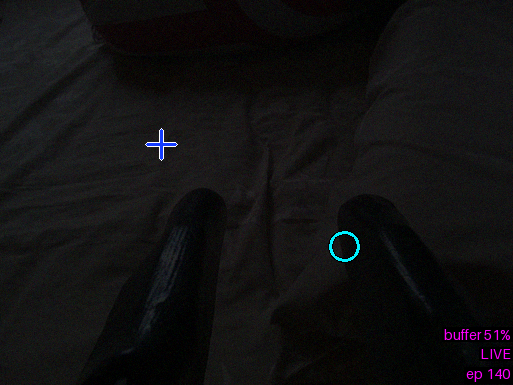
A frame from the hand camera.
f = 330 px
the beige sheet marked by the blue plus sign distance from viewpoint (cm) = 49.5
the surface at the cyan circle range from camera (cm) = 10.4
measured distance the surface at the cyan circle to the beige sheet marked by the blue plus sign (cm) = 43.8
